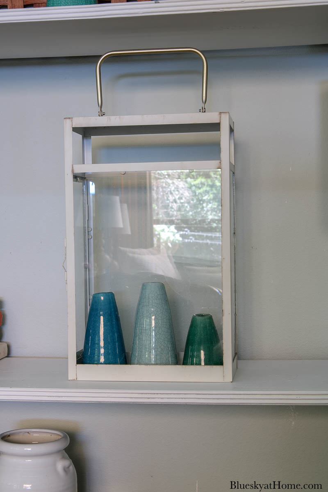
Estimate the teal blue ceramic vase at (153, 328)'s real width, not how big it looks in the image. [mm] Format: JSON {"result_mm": 56}
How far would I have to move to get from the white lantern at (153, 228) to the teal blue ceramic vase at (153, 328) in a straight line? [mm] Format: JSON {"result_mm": 158}
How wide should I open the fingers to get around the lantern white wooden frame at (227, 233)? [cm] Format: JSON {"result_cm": 24.5}
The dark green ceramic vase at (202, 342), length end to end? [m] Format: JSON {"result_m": 0.076}
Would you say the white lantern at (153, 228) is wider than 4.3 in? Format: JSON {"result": true}
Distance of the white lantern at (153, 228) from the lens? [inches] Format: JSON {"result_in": 44.9}
